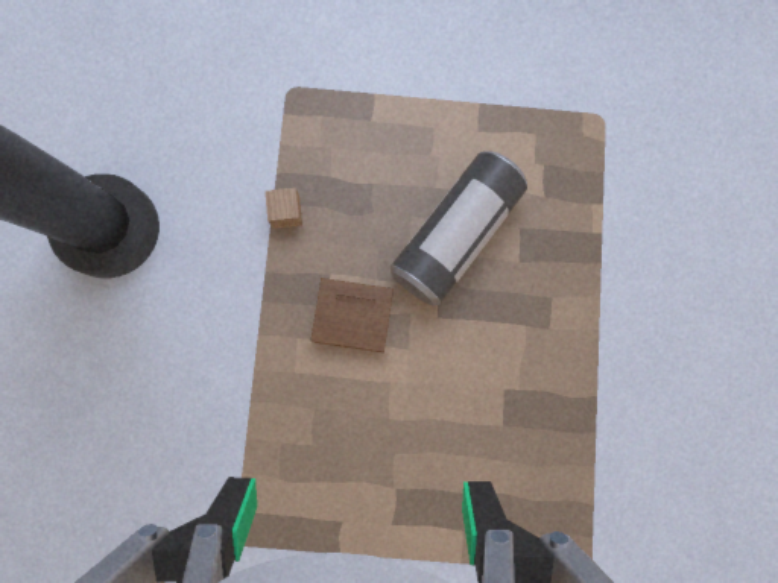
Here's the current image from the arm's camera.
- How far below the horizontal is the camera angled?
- About 82 degrees.
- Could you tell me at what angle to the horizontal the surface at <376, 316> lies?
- About 0 degrees.
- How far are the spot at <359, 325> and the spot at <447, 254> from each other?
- About 9.6 centimeters.
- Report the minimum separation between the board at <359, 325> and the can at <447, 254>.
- About 0.8 centimeters.
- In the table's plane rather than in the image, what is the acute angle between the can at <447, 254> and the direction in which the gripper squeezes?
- About 53 degrees.
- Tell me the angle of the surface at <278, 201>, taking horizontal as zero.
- About 0 degrees.
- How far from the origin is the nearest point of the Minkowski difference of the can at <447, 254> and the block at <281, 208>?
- About 8.8 centimeters.
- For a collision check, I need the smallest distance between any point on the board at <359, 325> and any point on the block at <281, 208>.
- About 5.4 centimeters.
